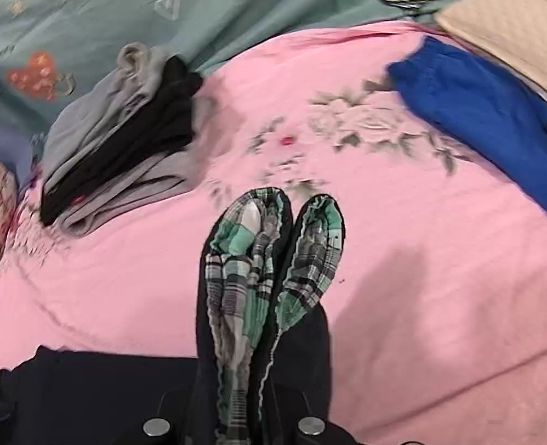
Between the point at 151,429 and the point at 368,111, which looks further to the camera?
the point at 368,111

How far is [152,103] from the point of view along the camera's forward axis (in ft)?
1.183

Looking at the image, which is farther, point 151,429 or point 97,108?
point 97,108

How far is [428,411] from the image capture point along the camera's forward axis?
0.175 metres

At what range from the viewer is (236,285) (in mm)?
93

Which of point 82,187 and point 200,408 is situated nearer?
point 200,408

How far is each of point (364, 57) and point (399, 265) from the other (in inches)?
14.09

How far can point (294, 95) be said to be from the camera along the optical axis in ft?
1.518

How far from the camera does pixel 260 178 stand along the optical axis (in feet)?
1.272

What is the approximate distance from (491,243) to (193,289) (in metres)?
0.280

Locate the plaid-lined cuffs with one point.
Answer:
(268, 249)

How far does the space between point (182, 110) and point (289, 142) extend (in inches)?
5.30

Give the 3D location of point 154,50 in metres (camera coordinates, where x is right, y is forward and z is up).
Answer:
(-0.159, 0.416, 0.253)

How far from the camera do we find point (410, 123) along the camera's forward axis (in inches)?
14.25

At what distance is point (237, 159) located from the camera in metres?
0.423

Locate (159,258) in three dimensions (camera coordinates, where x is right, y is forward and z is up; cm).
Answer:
(-12.9, 36.6, -3.9)

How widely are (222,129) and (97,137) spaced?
0.175 meters

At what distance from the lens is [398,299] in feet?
0.789
